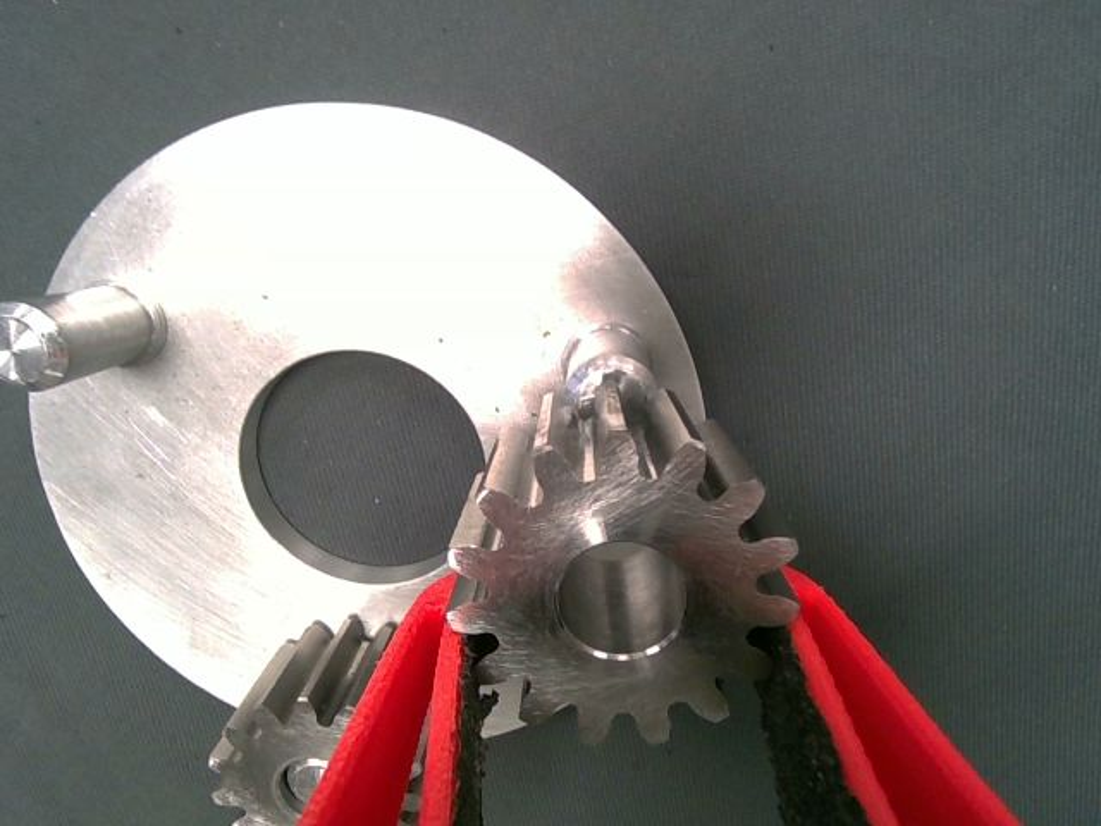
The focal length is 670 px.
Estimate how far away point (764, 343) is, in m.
0.13
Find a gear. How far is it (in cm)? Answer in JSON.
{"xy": [613, 508], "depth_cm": 7.1}
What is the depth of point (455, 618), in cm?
7.5
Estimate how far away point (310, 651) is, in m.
0.14
